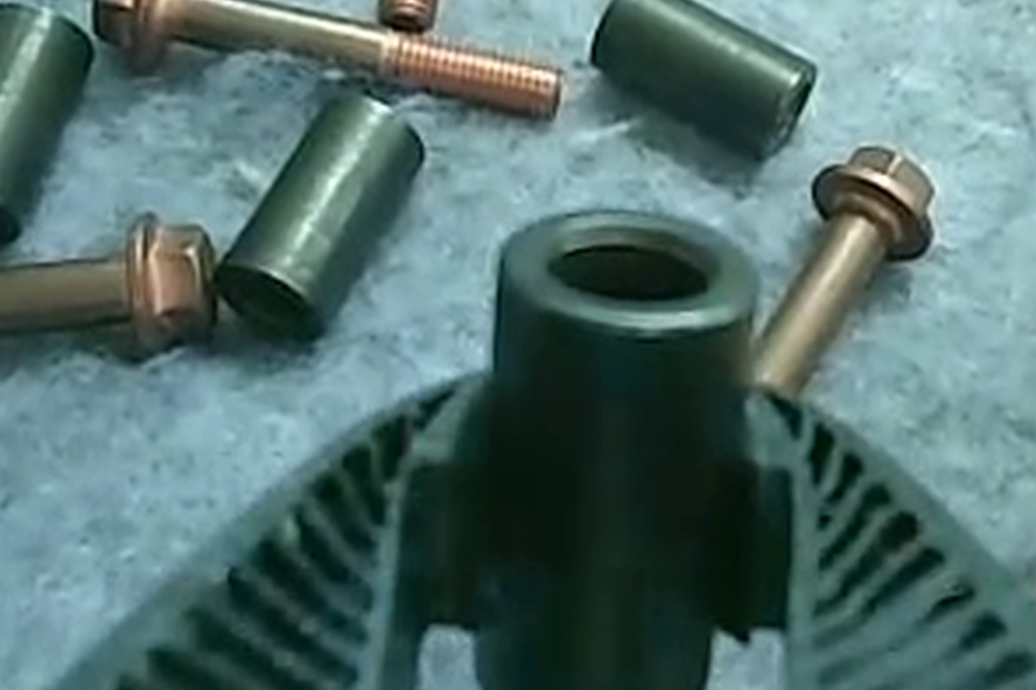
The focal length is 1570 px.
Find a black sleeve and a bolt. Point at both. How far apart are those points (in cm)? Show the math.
Black sleeve: at (617, 471), depth ~ 10.7 cm
Bolt: at (834, 260), depth ~ 24.1 cm
Gap across the image ~ 2.7 cm
Depth gap = 24.1 - 10.7 = 13.4 cm
Straight-line distance = sqrt(gap across the image**2 + depth gap**2) = sqrt(2.7**2 + 13.4**2) = 13.7 cm
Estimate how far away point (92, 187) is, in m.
0.245
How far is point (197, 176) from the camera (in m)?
0.249
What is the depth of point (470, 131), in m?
0.259
